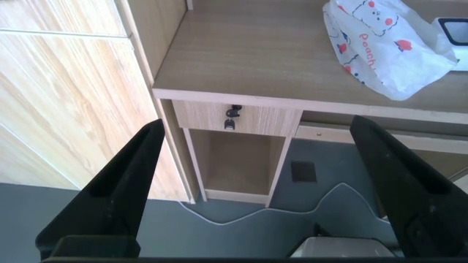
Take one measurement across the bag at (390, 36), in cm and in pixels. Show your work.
Actual size ≈ 19.6 cm
Endpoints: (343, 66), (420, 17)
Size in the image = √((420 - 343)² + (66 - 17)²) = 91 px
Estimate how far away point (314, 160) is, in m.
1.220
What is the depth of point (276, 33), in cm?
63.0
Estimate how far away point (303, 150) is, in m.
1.251
